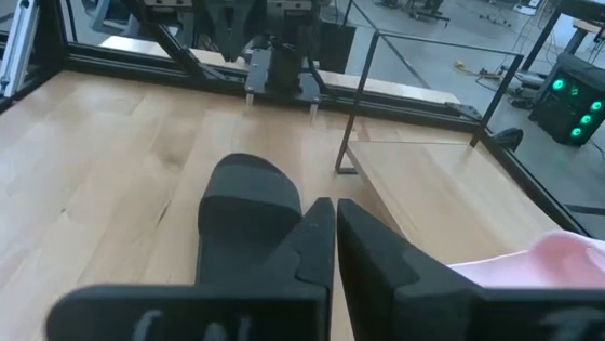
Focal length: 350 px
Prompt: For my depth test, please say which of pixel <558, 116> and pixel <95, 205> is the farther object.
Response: pixel <558, 116>

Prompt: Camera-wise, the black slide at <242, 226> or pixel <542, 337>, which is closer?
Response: pixel <542, 337>

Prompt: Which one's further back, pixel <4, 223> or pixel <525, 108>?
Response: pixel <525, 108>

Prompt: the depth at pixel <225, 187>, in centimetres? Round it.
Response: 30

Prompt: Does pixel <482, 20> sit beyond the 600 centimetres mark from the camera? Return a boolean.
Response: False

